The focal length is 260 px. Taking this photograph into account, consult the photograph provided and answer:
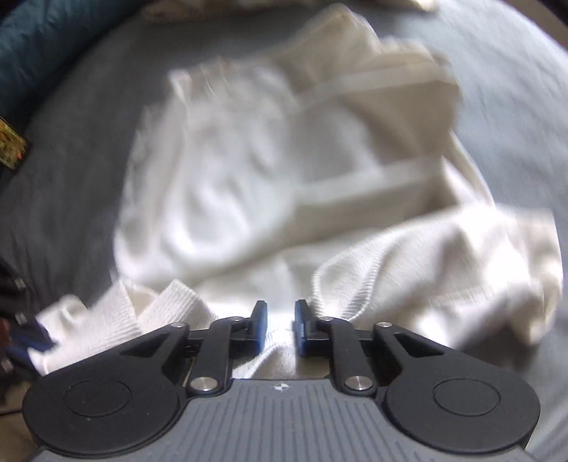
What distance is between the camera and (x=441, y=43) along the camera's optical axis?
0.829ft

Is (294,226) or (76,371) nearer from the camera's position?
(76,371)

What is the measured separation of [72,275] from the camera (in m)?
0.24

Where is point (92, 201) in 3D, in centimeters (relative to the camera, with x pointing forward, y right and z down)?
(25.4, -22.5, -4.9)

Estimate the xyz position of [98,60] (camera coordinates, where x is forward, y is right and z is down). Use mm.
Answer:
(331, -364, -360)

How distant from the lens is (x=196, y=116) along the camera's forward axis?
243mm

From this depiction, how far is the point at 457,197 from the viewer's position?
0.579 ft

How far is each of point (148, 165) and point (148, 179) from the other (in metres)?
0.02

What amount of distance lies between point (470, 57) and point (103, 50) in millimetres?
670

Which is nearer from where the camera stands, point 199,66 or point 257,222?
point 257,222

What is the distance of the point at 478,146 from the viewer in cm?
20.9

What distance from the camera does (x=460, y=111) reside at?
0.723 feet

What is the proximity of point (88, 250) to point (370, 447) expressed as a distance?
310mm

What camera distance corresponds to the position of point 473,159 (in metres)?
0.21

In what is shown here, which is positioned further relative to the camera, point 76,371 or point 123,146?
point 123,146

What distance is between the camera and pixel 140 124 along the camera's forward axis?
0.875 feet

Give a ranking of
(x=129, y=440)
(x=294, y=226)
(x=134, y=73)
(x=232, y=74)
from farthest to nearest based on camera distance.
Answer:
1. (x=134, y=73)
2. (x=232, y=74)
3. (x=294, y=226)
4. (x=129, y=440)

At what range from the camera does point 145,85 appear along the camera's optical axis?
28.5 centimetres

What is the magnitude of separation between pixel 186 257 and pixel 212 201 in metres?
0.05

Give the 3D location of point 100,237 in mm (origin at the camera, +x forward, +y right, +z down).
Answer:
(238, -197, -6)

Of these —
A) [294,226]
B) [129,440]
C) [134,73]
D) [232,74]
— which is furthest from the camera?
[134,73]

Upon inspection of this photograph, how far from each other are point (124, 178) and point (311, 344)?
0.27 metres

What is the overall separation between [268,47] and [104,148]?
245mm
